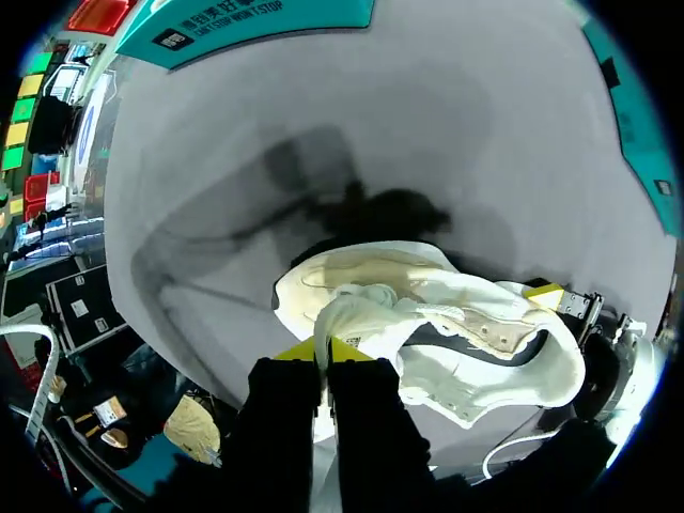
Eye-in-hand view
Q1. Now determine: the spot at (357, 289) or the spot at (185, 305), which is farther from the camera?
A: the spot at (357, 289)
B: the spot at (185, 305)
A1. B

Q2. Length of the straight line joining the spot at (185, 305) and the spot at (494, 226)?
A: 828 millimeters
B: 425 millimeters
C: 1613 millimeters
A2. B

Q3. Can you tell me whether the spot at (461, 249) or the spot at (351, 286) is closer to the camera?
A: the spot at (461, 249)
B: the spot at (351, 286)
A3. B

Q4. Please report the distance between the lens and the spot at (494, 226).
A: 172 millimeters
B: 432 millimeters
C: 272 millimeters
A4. A

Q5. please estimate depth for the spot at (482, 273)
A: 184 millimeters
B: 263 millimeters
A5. A

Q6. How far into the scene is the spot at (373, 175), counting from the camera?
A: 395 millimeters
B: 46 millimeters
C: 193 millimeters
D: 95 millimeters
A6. C

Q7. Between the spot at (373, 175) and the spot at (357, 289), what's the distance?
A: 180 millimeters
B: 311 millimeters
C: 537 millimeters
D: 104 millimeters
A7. D

